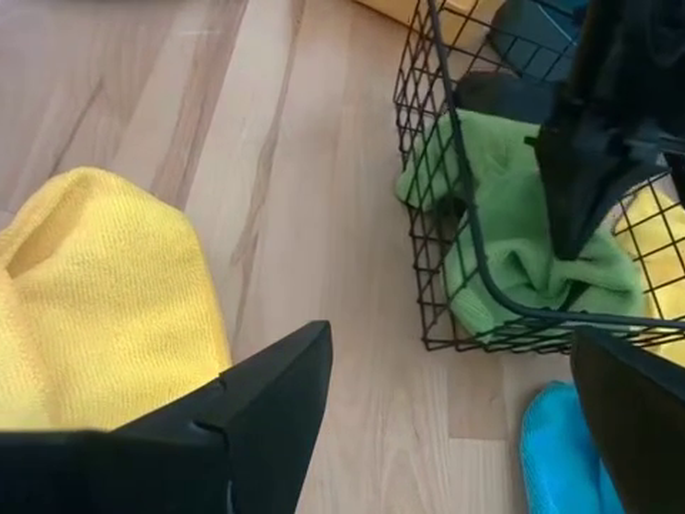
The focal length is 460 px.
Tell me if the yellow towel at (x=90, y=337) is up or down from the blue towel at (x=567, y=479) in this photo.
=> Up
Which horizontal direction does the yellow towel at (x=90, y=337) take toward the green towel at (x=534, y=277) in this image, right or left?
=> Right
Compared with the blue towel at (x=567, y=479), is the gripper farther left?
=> Yes
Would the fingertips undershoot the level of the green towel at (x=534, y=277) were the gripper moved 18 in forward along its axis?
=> No
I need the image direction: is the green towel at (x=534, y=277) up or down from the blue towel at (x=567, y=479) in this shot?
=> Up
